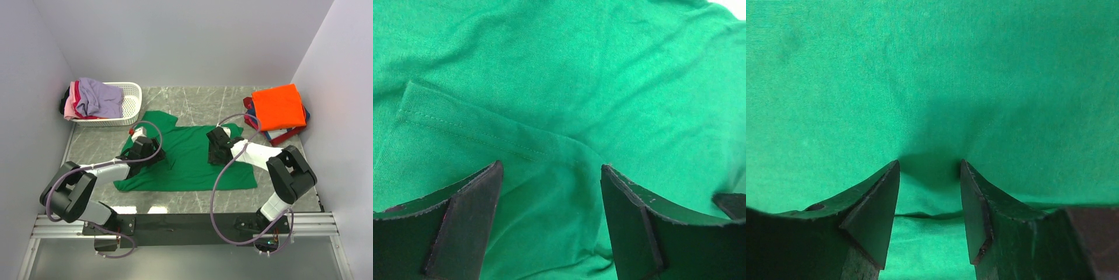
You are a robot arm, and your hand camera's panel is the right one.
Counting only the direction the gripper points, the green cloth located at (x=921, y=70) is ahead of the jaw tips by 2.8 centimetres.
